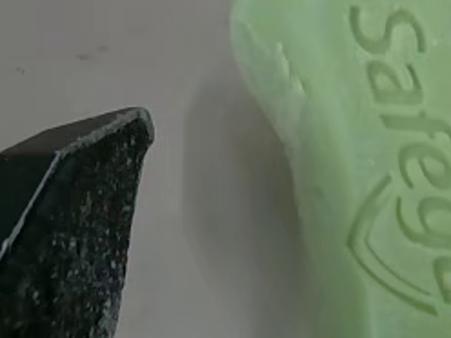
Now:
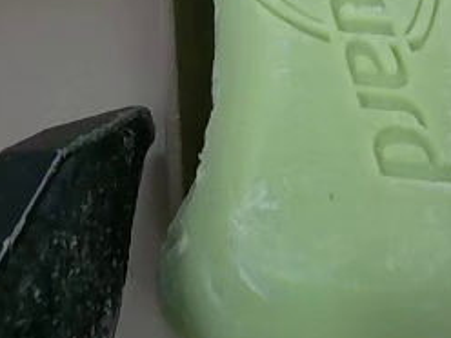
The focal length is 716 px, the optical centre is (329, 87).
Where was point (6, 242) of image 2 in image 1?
on the gripper
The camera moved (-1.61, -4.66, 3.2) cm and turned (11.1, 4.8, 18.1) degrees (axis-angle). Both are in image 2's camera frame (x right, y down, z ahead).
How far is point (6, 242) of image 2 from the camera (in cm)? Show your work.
Match in image 1: it moves with the camera, so can't triangulate
Estimated depth ≈ 6.3 cm
